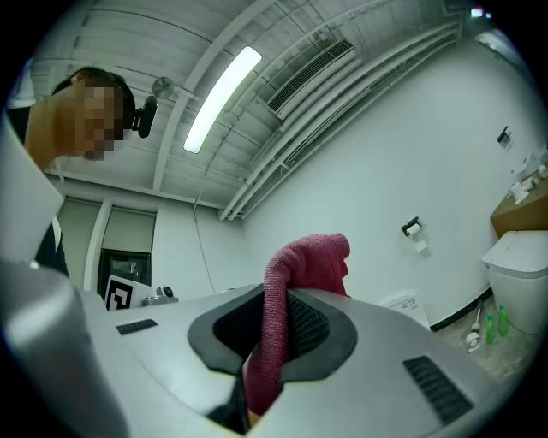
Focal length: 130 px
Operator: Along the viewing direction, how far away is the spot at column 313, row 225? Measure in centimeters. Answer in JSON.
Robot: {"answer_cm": 157.3}
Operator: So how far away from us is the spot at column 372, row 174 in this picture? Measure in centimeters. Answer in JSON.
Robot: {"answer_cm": 115.3}
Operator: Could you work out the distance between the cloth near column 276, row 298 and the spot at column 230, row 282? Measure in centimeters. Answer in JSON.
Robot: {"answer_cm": 206.4}
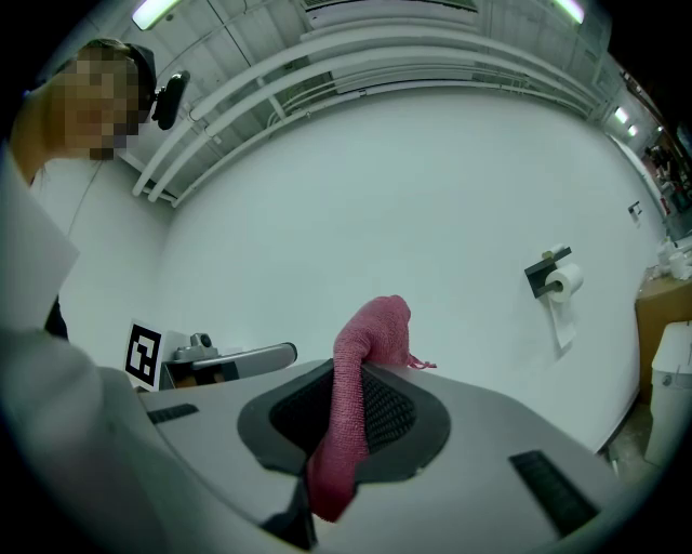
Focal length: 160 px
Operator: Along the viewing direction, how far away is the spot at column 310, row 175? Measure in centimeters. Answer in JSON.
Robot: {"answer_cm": 68.4}
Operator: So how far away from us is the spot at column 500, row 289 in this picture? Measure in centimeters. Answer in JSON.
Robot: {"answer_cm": 37.6}
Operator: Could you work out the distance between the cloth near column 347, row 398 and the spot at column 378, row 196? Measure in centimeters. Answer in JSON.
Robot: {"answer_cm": 61.5}
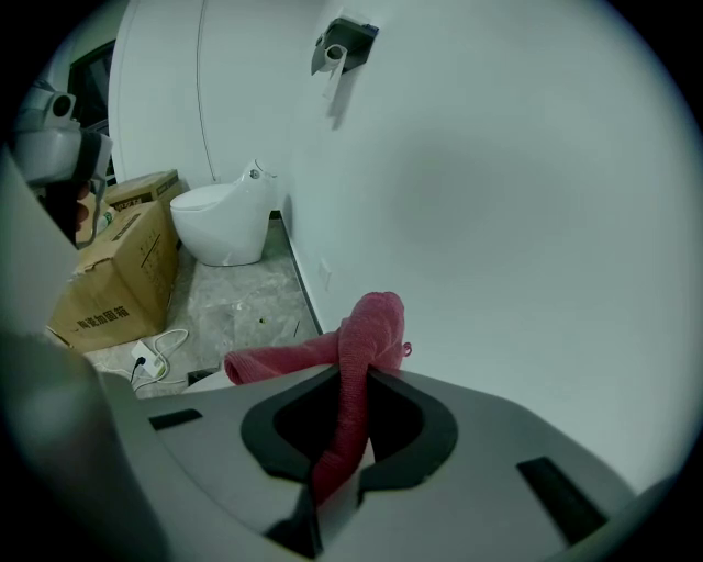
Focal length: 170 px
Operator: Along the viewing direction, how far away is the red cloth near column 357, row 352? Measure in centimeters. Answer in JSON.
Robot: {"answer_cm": 10.0}
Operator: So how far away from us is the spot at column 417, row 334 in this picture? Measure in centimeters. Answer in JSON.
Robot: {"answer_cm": 26.4}
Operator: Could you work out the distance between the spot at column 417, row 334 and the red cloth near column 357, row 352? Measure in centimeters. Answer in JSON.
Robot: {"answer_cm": 20.0}
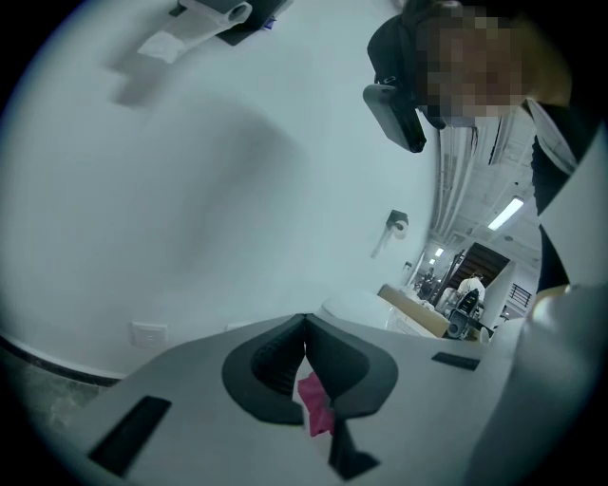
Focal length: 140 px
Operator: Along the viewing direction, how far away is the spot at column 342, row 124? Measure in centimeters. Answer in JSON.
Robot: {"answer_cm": 33.3}
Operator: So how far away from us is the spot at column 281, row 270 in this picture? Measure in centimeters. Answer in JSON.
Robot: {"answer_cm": 41.3}
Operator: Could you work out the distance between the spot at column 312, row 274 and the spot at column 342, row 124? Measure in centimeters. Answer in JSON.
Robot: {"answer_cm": 49.5}
